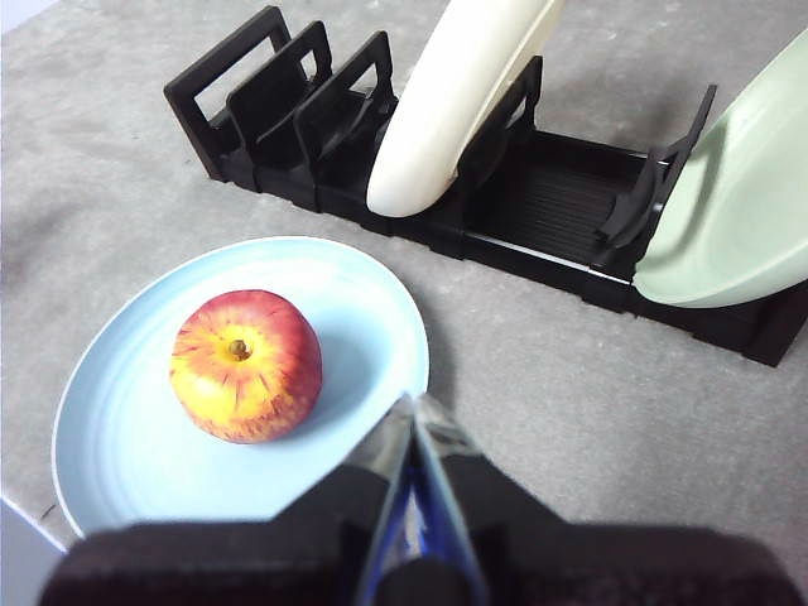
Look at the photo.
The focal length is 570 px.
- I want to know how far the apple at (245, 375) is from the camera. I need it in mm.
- It's about 249 millimetres away.
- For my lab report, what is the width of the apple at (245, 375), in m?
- Roughly 0.066 metres.
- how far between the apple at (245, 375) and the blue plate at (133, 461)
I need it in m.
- Straight line: 0.102 metres.
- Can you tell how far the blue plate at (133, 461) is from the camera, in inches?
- I'd estimate 11.8 inches.
